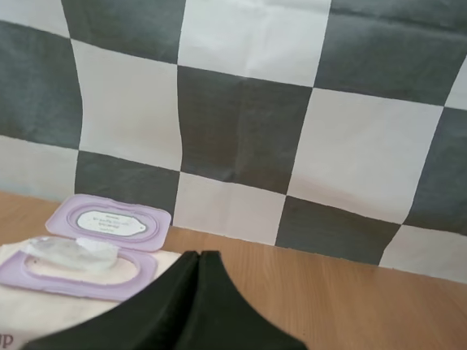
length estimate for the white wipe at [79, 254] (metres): 0.075
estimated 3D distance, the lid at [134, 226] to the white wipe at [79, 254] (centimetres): 6.9
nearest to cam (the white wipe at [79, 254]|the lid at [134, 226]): white wipe
